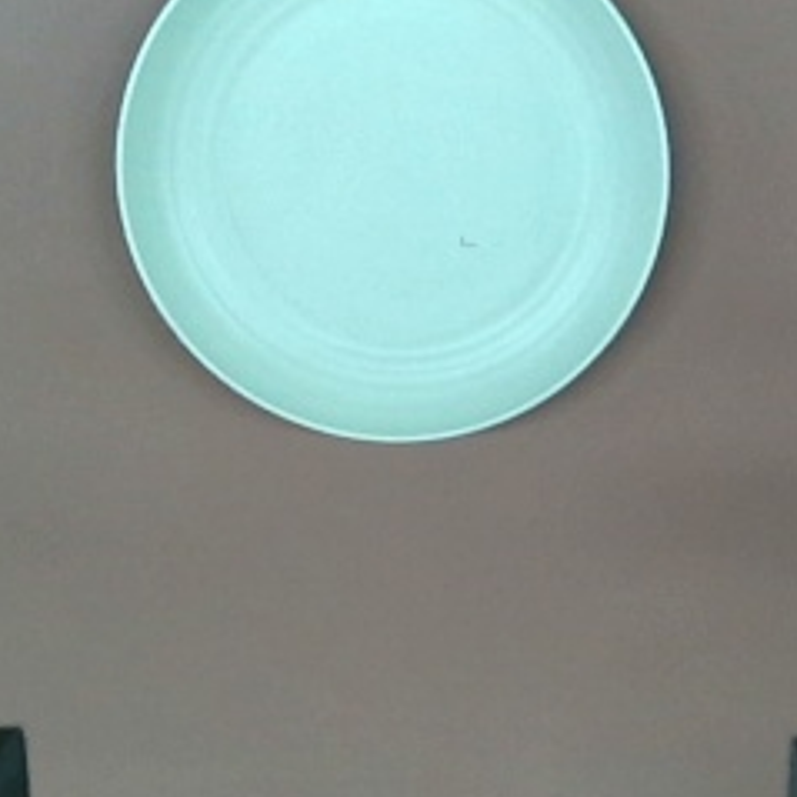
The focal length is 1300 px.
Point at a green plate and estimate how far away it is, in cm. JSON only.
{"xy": [398, 131], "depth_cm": 54.3}
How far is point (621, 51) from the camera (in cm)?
52.3
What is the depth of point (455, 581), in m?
0.594
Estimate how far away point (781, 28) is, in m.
0.537
